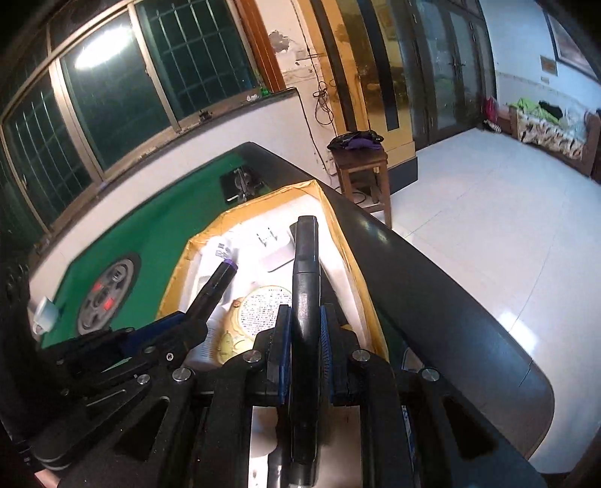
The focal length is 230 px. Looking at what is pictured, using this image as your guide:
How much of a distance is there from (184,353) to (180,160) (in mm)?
1385

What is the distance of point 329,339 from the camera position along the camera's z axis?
0.091 m

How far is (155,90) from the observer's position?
3.151ft

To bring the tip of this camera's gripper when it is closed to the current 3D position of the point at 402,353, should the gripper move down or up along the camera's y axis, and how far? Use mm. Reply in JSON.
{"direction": "down", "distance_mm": 40}

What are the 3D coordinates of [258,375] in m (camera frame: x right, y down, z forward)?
(-0.015, 0.043, 0.072)

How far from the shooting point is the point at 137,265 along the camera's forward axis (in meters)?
0.371

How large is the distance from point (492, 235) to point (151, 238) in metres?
1.654

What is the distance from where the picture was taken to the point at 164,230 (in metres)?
0.435

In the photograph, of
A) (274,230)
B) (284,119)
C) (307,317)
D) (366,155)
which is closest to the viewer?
(307,317)

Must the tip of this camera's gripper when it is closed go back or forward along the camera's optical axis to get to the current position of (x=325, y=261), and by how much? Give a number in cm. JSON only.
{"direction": "forward", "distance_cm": 8.1}

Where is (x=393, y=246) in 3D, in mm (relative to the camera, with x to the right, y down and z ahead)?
(99, -8, 235)

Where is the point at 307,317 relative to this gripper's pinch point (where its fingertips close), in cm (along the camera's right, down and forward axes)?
(0.2, -0.3, -1.1)

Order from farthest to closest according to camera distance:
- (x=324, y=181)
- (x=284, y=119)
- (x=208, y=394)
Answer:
(x=324, y=181)
(x=284, y=119)
(x=208, y=394)

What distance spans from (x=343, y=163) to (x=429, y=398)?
1.162 m

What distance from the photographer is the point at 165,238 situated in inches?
15.93

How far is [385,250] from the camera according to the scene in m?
0.235

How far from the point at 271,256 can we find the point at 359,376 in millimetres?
167

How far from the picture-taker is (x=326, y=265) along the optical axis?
0.675ft

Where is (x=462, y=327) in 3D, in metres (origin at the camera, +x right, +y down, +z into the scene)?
(0.133, 0.061, 0.151)

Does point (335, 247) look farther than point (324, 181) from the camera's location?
No

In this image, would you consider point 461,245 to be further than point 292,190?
Yes

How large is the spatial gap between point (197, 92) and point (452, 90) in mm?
2762

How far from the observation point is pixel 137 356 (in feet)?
0.325

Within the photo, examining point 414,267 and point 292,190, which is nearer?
point 414,267

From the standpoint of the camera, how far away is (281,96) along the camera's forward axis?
1.220 meters

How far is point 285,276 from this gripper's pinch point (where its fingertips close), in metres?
0.102

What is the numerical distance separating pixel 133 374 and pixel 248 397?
0.248ft
